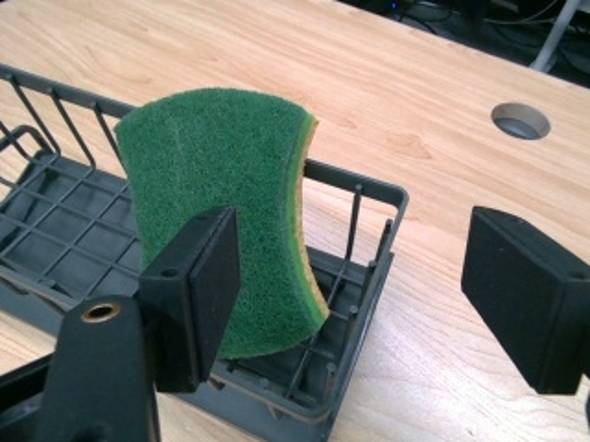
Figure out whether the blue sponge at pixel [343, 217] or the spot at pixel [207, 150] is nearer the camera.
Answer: Not in the image
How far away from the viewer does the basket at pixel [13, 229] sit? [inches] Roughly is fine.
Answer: 9
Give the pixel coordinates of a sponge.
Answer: [222, 153]
